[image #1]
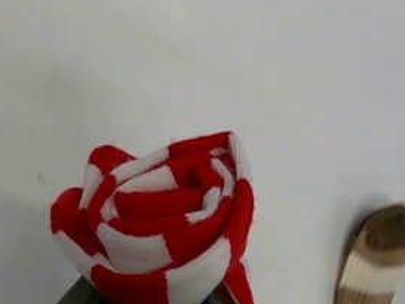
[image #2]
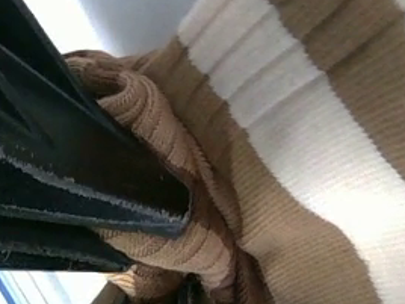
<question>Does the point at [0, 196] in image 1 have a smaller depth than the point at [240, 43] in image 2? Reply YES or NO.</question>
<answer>NO</answer>
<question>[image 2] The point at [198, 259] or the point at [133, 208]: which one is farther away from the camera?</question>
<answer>point at [198, 259]</answer>
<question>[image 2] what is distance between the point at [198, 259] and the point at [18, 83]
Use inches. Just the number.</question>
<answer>1.9</answer>
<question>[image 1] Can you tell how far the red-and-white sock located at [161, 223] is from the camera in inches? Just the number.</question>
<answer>4.7</answer>
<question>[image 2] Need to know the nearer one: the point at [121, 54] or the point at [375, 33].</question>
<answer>point at [375, 33]</answer>
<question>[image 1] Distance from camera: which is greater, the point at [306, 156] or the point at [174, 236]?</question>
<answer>point at [306, 156]</answer>
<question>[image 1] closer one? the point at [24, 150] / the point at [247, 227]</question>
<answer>point at [247, 227]</answer>
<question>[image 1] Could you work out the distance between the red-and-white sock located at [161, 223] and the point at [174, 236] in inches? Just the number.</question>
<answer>0.2</answer>
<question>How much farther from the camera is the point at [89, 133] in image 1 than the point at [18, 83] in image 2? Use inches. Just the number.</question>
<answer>7.3</answer>
